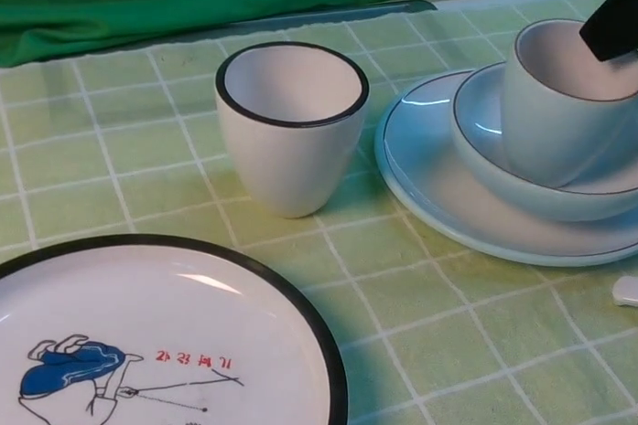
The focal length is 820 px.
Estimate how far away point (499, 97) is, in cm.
48.2
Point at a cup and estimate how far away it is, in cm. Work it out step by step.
Pixel: (290, 85)
Edges: (291, 42), (291, 217)
Span in the image = 217 − 42 = 175 px
Real span ≈ 9.2 cm
Distance from the camera = focal length × real span / span in the image = 820 × 9.2 / 175 = 43.1 cm
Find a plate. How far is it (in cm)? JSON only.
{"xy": [103, 414], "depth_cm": 34.8}
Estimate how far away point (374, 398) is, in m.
0.374
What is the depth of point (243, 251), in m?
0.430
